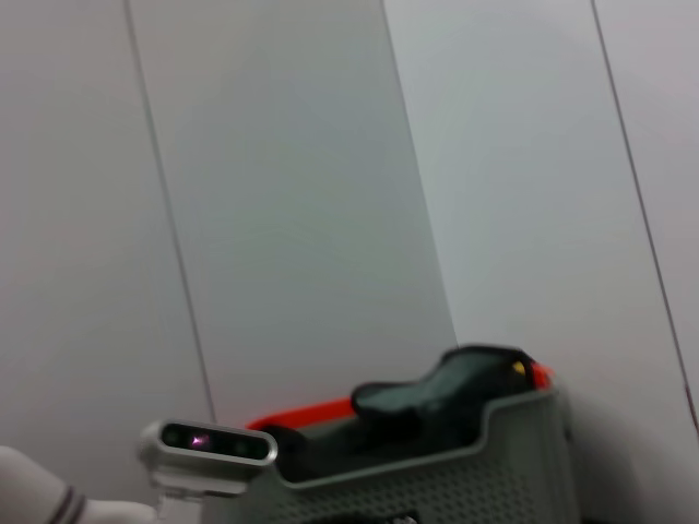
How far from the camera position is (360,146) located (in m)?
1.00

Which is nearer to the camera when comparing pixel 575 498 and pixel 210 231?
pixel 575 498

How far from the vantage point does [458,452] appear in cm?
60.7

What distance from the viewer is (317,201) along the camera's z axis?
0.96m

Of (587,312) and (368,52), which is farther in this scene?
(368,52)

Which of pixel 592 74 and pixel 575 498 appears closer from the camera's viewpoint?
pixel 575 498

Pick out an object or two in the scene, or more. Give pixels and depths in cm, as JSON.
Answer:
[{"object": "box", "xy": [437, 480], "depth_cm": 61.0}]

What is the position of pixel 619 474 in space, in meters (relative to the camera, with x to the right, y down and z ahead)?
(0.313, 0.250, 0.796)

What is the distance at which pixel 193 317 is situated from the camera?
858 millimetres

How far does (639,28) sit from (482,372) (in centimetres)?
40.1

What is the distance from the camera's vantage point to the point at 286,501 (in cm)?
62.4

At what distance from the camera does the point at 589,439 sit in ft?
2.72

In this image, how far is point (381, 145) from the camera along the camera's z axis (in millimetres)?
1021

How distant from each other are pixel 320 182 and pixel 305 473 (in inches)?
18.11

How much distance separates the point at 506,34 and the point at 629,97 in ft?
0.66

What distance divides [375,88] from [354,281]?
30.9 centimetres

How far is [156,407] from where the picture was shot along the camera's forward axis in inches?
32.33

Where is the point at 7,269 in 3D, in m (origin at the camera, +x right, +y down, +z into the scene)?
(-0.405, 0.005, 0.775)
